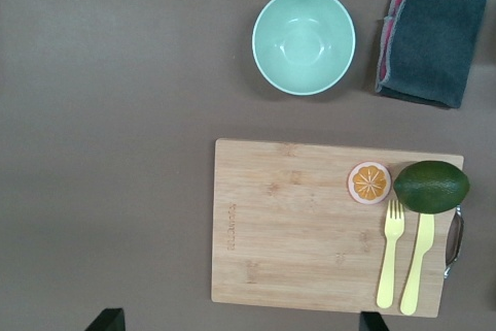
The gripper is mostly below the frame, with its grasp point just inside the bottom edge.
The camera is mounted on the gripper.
Operator: What's the approach distance from the fingertips to the cutting board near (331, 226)?
1: 735 millimeters
2: 1423 millimeters
3: 379 millimeters
4: 2757 millimeters
Robot: 3: 379 millimeters
Operator: By how much, and which way, is the cutting board off to the side of the gripper?
1: 96 millimeters to the left
2: 96 millimeters to the right
Robot: 2: 96 millimeters to the right
